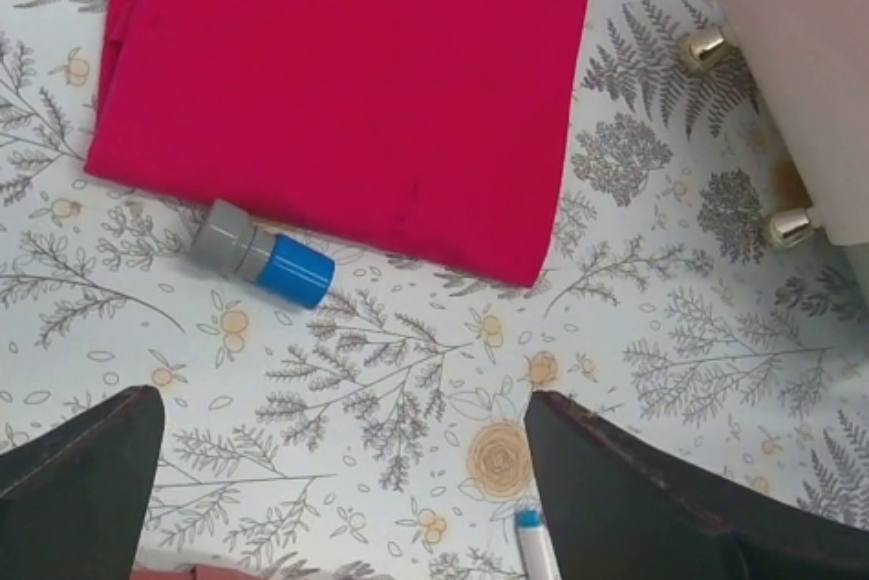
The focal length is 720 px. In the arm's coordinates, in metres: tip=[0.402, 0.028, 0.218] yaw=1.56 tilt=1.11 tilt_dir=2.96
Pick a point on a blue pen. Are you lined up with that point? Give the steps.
Blue pen: pixel (533, 535)
Spot straight below the gripper: (205, 437)
Offset right in the picture ≈ 0.173 m
Offset up in the picture ≈ -0.047 m
Picture right, in the arm's axes = (cos(yaw), sin(yaw)) = (cos(1.56), sin(1.56)) = (0.011, 1.000)
Picture up, in the arm's axes = (-sin(yaw), cos(yaw)) = (-1.000, 0.011)
Move = offset right × picture right + offset up × picture up = 0.173 × (0.011, 1.000) + (-0.047) × (-1.000, 0.011) = (0.049, 0.172) m
New position = tip + move = (0.402, 0.028) + (0.049, 0.172) = (0.451, 0.200) m
Distance to move = √(0.049² + 0.172²) = 0.179 m
Lined up (within 0.02 m)? 0.179 ≥ 0.02, so no
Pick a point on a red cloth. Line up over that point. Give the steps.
Red cloth: pixel (341, 53)
Spot straight below the gripper: (205, 437)
Offset right in the picture ≈ 0.056 m
Offset up in the picture ≈ 0.193 m
Picture right, in the arm's axes = (cos(yaw), sin(yaw)) = (cos(1.56), sin(1.56)) = (0.011, 1.000)
Picture up, in the arm's axes = (-sin(yaw), cos(yaw)) = (-1.000, 0.011)
Move = offset right × picture right + offset up × picture up = 0.056 × (0.011, 1.000) + 0.193 × (-1.000, 0.011) = (-0.192, 0.058) m
New position = tip + move = (0.402, 0.028) + (-0.192, 0.058) = (0.210, 0.086) m
Distance to move = √((-0.192)² + 0.058²) = 0.201 m
Lined up before the move (within 0.02 m)? 0.201 ≥ 0.02, so no
